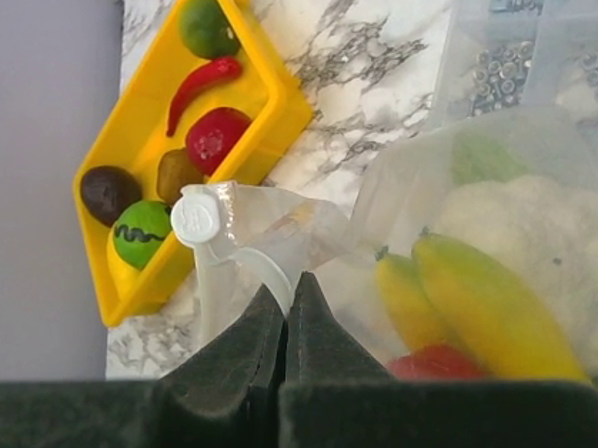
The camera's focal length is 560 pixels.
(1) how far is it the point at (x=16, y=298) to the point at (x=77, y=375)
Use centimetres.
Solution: About 14.1 centimeters
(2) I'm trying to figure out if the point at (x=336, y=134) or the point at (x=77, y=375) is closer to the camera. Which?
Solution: The point at (x=336, y=134)
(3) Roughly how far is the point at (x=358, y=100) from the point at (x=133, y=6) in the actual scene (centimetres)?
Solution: About 53.7 centimeters
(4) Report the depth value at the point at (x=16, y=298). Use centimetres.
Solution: About 77.7 centimeters
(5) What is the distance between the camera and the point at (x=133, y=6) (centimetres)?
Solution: About 87.4 centimeters
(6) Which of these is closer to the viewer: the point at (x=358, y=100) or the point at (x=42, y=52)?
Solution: The point at (x=358, y=100)
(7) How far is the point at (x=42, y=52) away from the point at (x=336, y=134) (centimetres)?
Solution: About 57.2 centimeters
